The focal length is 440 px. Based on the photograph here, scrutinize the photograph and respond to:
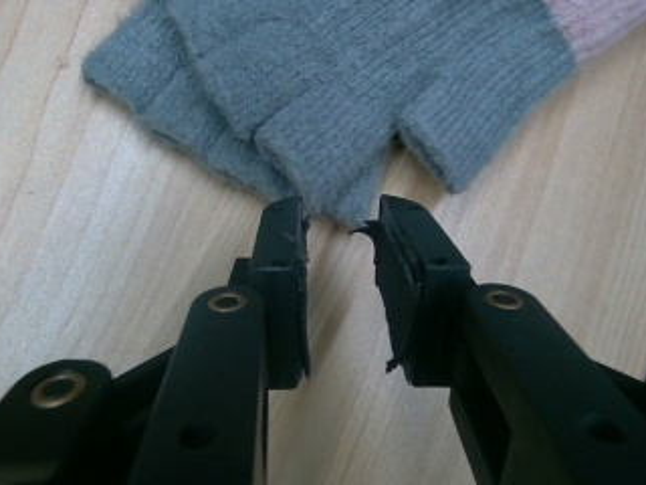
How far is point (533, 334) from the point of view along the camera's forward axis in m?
0.067

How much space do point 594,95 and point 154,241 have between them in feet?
0.505

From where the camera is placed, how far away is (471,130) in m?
0.127

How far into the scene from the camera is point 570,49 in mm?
138

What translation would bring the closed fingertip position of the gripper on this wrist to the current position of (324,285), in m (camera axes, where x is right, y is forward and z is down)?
(-0.007, 0.012, 0.005)

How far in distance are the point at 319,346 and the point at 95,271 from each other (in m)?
0.065

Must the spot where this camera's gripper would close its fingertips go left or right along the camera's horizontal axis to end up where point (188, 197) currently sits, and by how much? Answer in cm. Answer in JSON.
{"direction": "left", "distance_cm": 4.6}

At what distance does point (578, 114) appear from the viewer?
0.495 ft

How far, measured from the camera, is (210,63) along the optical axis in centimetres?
11.9

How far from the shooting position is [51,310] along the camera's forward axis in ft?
0.373

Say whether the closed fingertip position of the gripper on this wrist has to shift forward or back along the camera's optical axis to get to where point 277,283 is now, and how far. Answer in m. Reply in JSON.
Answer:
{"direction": "back", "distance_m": 0.037}

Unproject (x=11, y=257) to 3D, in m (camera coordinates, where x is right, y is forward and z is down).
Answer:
(-0.084, 0.115, 0.004)

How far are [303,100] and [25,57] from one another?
85mm

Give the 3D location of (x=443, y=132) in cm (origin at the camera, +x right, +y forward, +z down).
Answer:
(3.3, 12.3, -3.1)

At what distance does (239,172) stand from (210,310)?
59 millimetres

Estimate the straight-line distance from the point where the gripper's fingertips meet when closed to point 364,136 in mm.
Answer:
38

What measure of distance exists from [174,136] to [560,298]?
125 millimetres

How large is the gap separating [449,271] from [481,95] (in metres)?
0.074

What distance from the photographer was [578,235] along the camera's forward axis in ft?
0.464

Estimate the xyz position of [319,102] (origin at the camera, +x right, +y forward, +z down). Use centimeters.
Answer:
(-0.1, 11.9, -3.8)

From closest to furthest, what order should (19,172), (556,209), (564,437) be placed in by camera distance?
(564,437)
(19,172)
(556,209)

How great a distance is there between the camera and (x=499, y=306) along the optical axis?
0.242 ft

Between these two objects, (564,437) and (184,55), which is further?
(184,55)

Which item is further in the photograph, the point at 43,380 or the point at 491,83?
the point at 491,83

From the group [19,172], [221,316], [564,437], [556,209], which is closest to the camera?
[564,437]

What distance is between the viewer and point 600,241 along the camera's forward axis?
0.466 ft
